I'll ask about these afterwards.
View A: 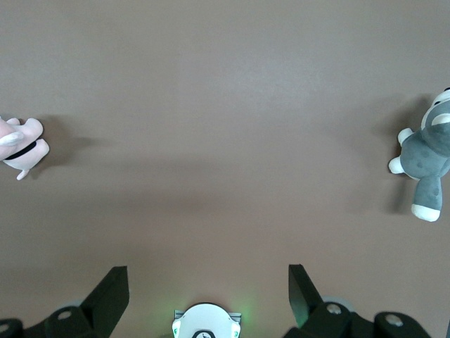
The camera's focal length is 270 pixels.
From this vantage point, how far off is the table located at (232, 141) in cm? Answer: 66.2 centimetres
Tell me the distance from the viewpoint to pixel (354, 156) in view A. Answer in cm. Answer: 66.9 centimetres
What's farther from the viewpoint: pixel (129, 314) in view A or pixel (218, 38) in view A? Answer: pixel (129, 314) in view A
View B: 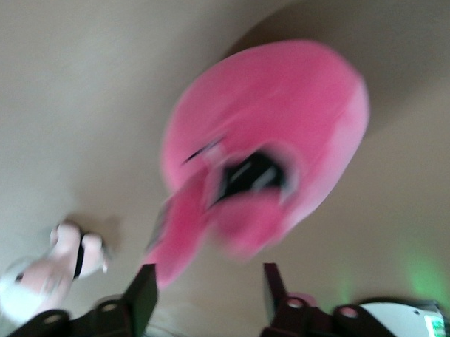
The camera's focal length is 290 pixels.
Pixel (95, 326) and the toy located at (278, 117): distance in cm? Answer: 14.7 centimetres
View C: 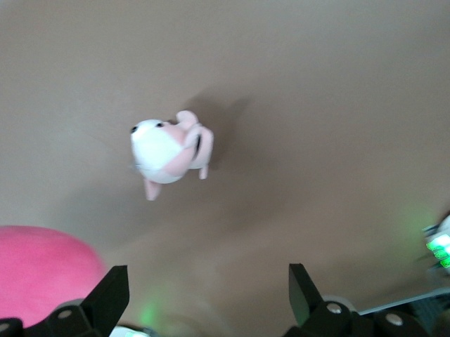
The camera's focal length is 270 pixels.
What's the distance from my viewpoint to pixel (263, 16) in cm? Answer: 48.1 centimetres
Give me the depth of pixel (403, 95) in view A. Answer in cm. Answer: 63.9 centimetres
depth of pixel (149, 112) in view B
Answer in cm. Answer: 34.1 centimetres
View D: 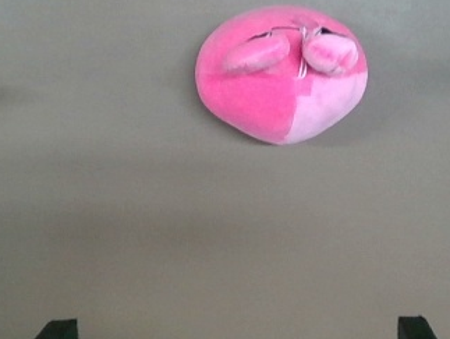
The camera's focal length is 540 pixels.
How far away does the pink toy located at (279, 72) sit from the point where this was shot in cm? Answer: 51.9 centimetres
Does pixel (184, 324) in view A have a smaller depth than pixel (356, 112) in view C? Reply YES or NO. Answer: NO
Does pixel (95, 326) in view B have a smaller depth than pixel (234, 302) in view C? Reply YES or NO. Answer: YES
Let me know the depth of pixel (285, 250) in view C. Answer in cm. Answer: 69.5 centimetres
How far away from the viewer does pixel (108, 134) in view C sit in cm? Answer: 61.3 centimetres
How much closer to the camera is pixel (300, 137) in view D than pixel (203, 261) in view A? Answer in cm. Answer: 13.5 centimetres
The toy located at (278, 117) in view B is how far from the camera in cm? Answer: 18.5 centimetres
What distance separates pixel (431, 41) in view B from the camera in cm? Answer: 23.0 centimetres
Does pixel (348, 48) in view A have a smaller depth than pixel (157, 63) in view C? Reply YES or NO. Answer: NO
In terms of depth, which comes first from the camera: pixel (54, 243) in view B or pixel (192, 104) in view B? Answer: pixel (192, 104) in view B
